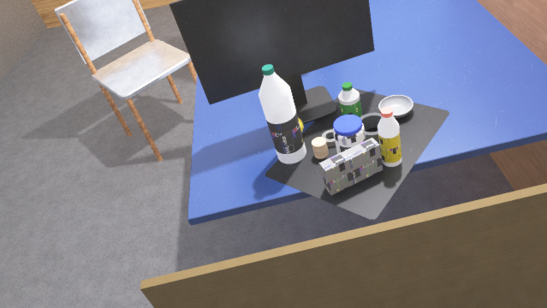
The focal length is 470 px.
Is the gap between the camera and the box seen at (351, 166) smaller than 0.6 meters? (Y/N) Answer: N
is the jar seen at (347, 132) closer than 2.7 meters to the camera
(Y/N) Answer: Y
Which one is farther, camera-wise: the spot at (303, 70) or the spot at (388, 114)? Answer: It would be the spot at (303, 70).
please estimate depth for the bottle seen at (389, 139) Answer: Looks like 1.22 meters.
The spot at (121, 229) and the cylinder seen at (320, 147): which one is nearer to the camera? Answer: The cylinder seen at (320, 147), I think.
How far from the camera would you say the spot at (363, 31) is? Answer: I'd estimate 1.44 meters.
What is the distance between the jar seen at (347, 132) and the bottle seen at (389, 139), measured point to point? Answer: Close to 0.11 meters.
